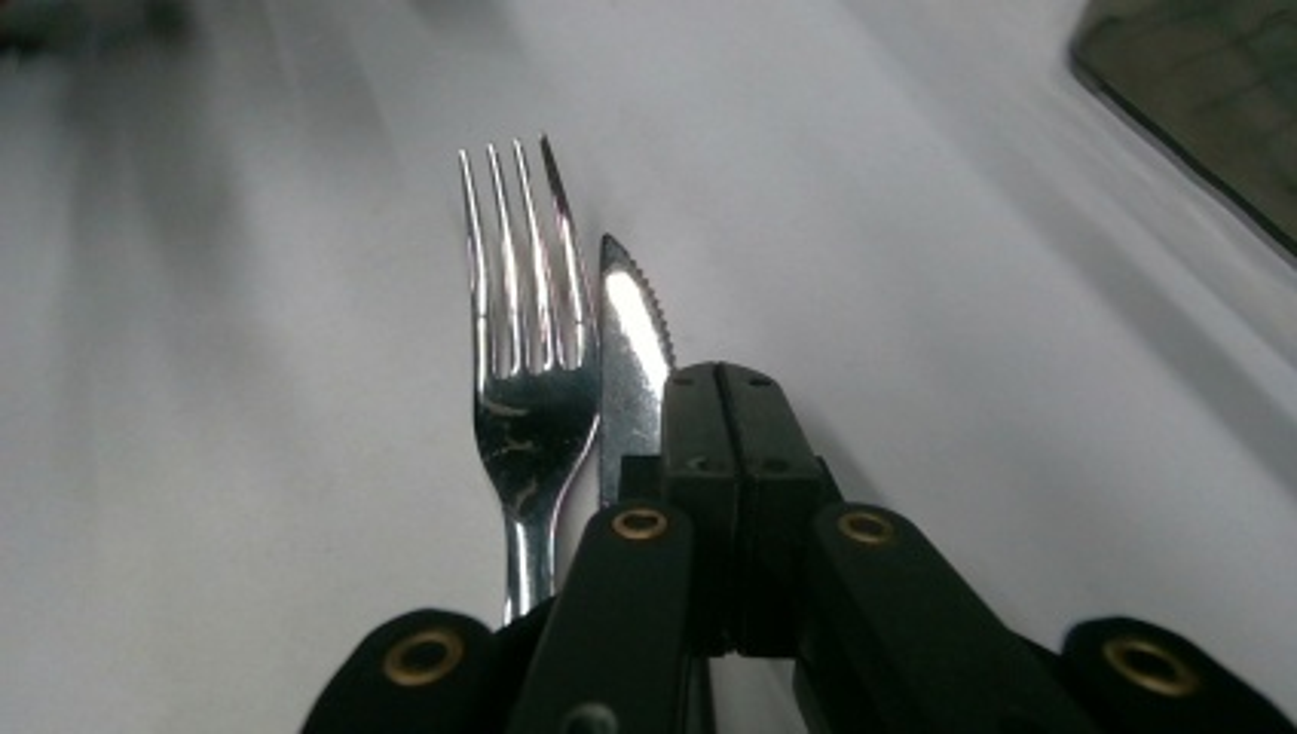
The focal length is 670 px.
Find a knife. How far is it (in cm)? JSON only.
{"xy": [637, 356], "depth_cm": 10.3}
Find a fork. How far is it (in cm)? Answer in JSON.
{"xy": [533, 319], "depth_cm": 11.5}
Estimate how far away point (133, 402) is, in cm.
13.6
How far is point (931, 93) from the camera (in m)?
0.137
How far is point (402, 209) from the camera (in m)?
0.146
